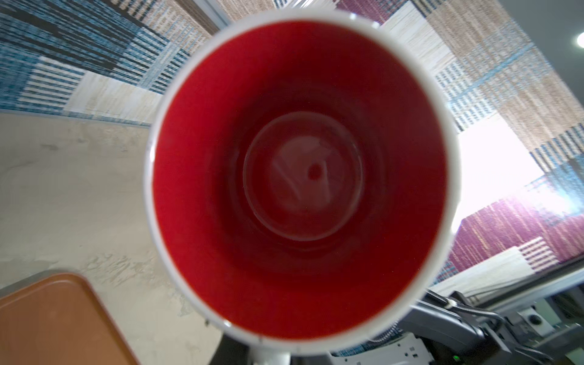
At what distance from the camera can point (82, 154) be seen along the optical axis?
428 mm

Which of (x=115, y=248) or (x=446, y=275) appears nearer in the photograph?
(x=115, y=248)

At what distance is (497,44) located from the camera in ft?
1.721

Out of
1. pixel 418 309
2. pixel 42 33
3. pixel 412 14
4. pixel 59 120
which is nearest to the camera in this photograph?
pixel 418 309

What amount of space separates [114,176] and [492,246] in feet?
3.316

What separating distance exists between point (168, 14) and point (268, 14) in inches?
21.12

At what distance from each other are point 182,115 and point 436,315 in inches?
16.64

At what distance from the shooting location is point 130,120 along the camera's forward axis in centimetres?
60.5

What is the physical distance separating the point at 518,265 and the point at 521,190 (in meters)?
0.205

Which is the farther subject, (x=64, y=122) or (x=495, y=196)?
(x=495, y=196)

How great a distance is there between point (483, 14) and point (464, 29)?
47 millimetres

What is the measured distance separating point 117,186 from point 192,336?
333 millimetres

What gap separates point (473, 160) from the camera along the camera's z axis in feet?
1.871

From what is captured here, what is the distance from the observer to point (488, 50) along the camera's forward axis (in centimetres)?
53.1

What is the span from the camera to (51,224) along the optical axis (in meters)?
0.324

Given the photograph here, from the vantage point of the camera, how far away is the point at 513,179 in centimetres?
55.5

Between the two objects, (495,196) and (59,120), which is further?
(495,196)

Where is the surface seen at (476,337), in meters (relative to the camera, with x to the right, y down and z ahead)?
(0.300, 0.230, 0.313)

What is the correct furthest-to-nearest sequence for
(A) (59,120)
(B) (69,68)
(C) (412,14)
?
1. (C) (412,14)
2. (A) (59,120)
3. (B) (69,68)

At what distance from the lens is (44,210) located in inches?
12.86

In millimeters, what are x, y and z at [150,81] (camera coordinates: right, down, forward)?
(-345, -235, 544)

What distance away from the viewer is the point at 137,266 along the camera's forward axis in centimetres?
39.0

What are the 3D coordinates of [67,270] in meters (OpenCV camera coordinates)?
(-0.322, 0.134, 0.310)
